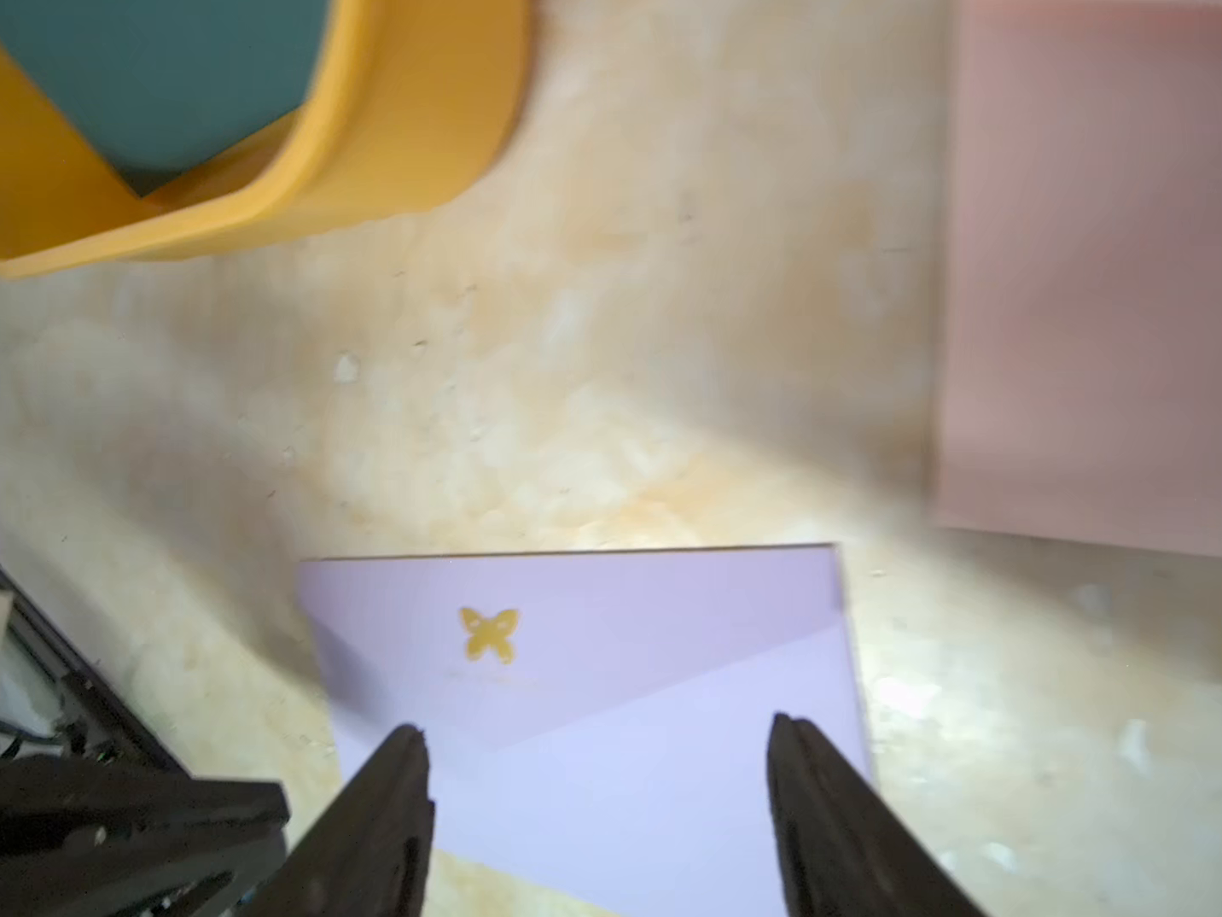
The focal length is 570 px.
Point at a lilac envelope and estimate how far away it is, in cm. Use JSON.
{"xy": [600, 746], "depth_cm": 18.0}
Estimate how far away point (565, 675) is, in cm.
18.3
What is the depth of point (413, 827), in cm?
9.1
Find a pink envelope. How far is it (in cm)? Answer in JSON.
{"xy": [1192, 379], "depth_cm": 10.1}
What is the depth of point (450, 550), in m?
0.20
